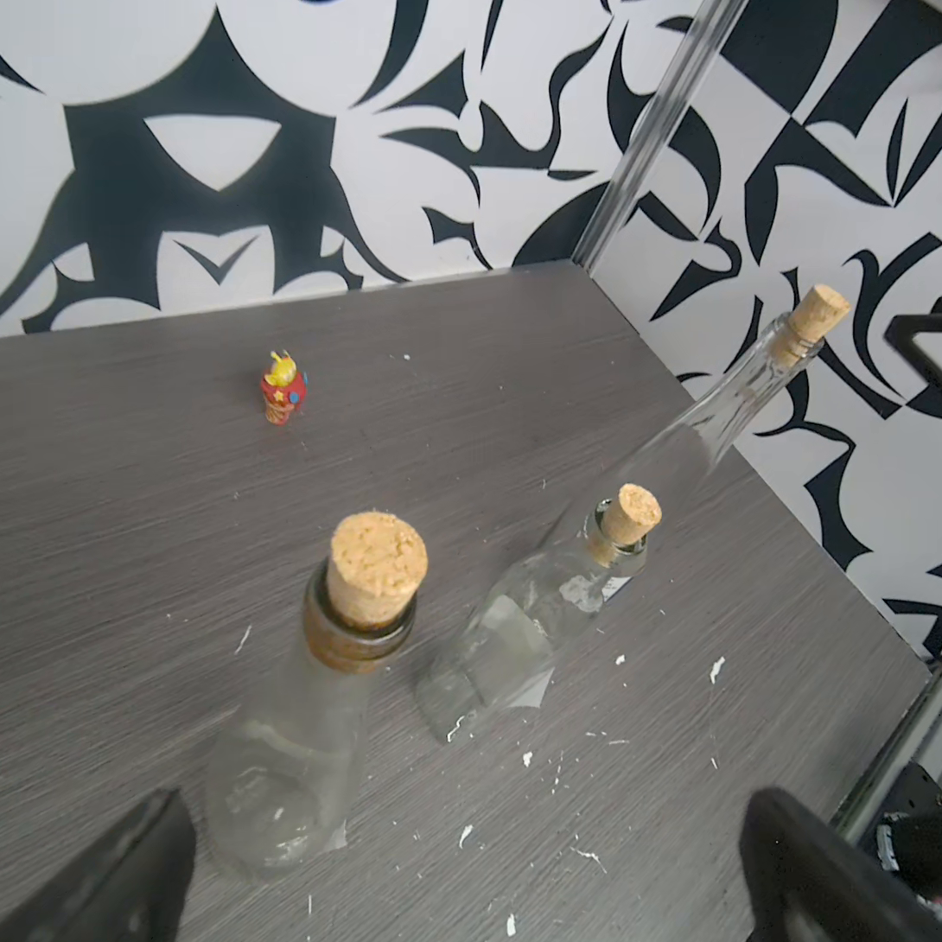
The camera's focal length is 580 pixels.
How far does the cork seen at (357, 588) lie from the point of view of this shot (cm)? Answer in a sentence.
The distance from the camera to the cork seen at (357, 588) is 13.9 cm.
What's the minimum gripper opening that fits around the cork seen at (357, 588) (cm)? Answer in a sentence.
The estimated width of the cork seen at (357, 588) is 2.3 cm.
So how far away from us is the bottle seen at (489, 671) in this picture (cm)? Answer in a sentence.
The range from the camera to the bottle seen at (489, 671) is 36.0 cm.
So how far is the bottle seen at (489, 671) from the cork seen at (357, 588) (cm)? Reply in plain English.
Straight-line distance, the bottle seen at (489, 671) to the cork seen at (357, 588): 23.9 cm.
